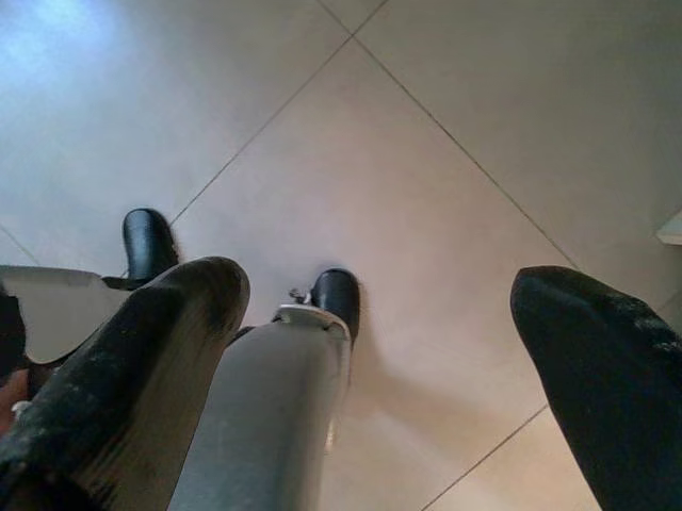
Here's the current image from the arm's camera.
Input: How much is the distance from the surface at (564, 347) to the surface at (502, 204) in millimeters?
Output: 560 millimetres
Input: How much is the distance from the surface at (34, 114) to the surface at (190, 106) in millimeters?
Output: 236 millimetres
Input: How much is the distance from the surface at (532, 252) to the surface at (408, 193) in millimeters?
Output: 192 millimetres
